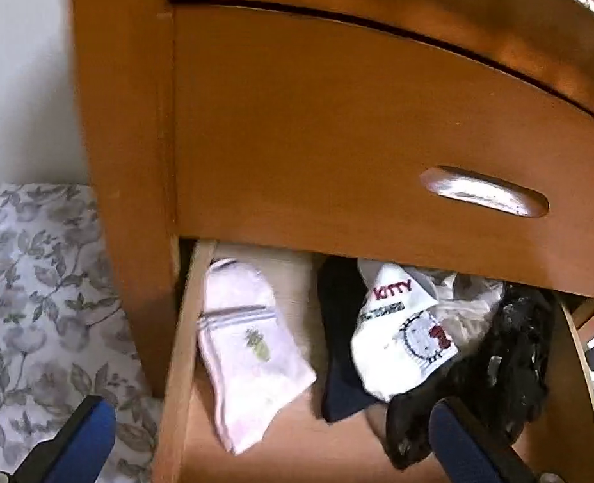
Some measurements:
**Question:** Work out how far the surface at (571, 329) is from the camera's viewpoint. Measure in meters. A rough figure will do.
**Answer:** I'd estimate 0.31 meters.

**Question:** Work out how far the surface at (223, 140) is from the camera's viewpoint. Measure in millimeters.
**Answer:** Close to 196 millimeters.

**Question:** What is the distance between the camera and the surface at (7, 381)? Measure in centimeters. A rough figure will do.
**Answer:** 38 centimeters or so.

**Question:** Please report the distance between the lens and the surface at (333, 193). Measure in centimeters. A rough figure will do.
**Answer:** Maybe 22 centimeters.

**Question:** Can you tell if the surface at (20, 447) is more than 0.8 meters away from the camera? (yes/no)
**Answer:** No.

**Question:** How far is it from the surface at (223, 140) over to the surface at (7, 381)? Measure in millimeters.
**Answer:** approx 444 millimeters

